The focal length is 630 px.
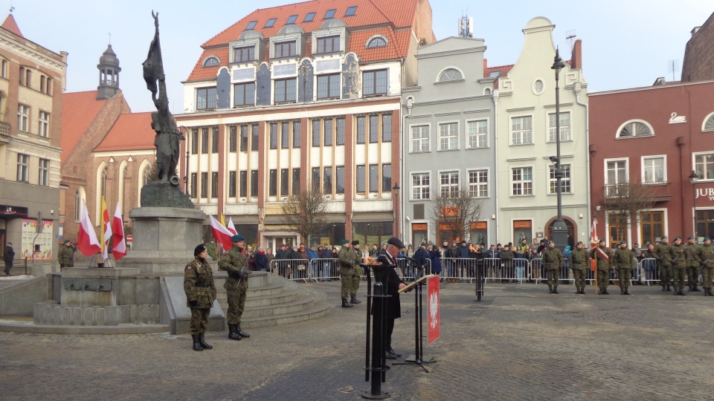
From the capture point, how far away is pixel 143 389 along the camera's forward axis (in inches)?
275

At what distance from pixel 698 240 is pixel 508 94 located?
13178 mm

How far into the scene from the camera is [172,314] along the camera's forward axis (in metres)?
11.0

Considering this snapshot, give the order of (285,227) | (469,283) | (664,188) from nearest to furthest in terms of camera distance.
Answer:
(469,283) < (664,188) < (285,227)

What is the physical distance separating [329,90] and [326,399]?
37.4 meters

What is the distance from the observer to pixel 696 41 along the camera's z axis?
4222 centimetres

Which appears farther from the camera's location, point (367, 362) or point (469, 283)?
point (469, 283)

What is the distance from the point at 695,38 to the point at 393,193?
76.7ft

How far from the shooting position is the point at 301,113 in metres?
42.9

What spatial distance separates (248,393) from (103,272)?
6.47m

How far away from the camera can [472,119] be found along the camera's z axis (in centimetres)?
3844

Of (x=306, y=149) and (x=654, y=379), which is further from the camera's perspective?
(x=306, y=149)

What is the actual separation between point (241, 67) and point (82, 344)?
37.1 m

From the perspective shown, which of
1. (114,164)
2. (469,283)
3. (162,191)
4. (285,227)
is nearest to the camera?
(162,191)

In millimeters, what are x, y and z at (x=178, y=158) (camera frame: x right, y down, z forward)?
(-4429, -1040, 15516)

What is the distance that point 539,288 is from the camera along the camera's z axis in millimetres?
21422

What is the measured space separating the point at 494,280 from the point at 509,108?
642 inches

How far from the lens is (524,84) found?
123ft

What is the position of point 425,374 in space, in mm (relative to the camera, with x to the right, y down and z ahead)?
(847, 2146, 7711)

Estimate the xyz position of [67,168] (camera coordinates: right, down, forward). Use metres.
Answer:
(-27.94, -3.05, 60.44)

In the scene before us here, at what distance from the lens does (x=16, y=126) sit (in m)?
41.2

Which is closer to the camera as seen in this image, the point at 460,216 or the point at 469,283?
the point at 469,283

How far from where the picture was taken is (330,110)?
4222 centimetres
